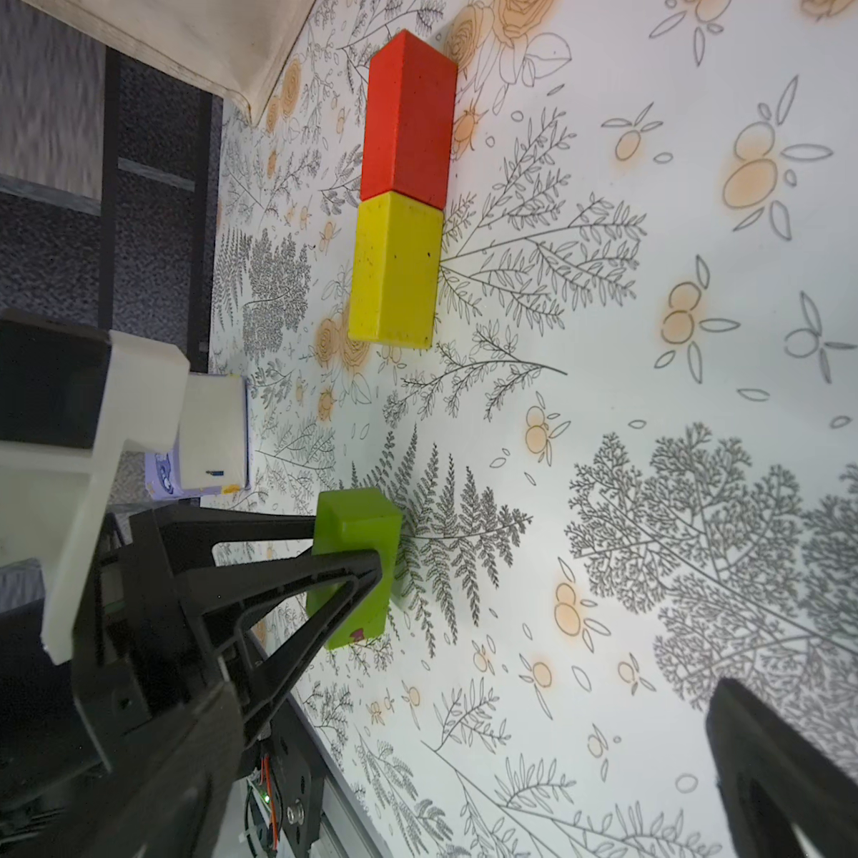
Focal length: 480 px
What is the distance that the fingertips are from the green block @ column 357, row 516?
A: 572mm B: 1237mm C: 264mm D: 122mm
-> D
distance gripper fingertips→the red block @ column 410, row 99?
A: 213mm B: 613mm C: 303mm D: 431mm
-> A
how far do I still have to push forward to be even with the yellow block @ column 396, row 224
A: 92mm B: 160mm
-> B
Please say if the yellow block @ column 396, row 224 is on the left or right of the tool.
A: right B: left
-> B
